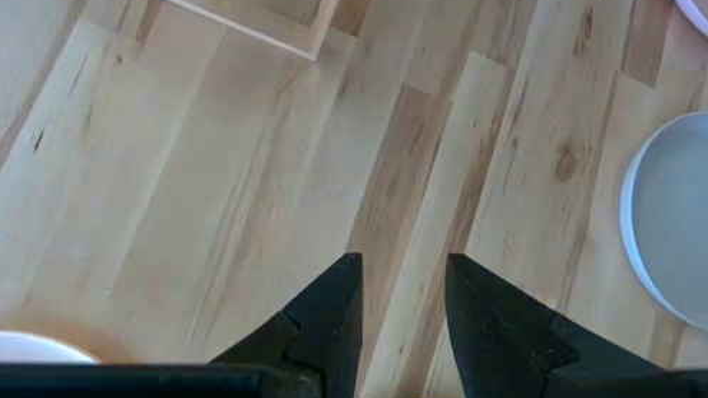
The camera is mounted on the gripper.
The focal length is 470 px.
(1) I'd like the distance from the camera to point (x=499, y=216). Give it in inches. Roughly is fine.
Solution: 14 in
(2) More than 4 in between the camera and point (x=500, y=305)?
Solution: no
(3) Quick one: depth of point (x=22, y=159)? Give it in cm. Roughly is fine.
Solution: 30 cm
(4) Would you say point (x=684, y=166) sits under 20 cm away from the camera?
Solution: no
